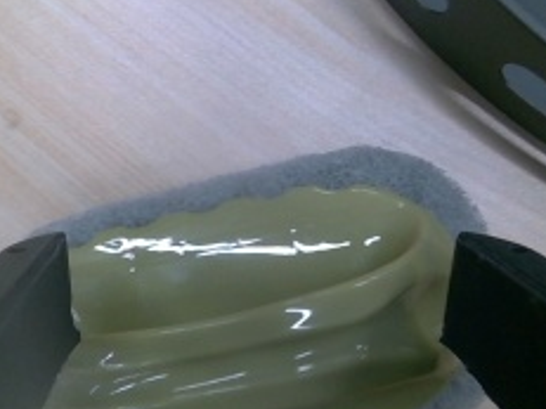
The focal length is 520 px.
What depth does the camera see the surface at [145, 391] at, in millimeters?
100 mm
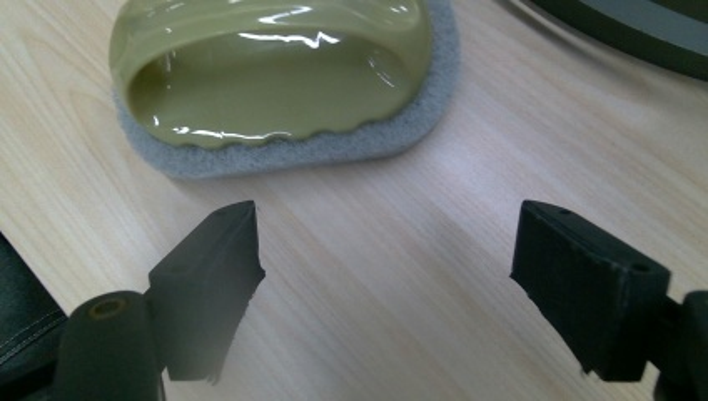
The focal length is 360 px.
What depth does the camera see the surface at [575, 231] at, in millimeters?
79 mm
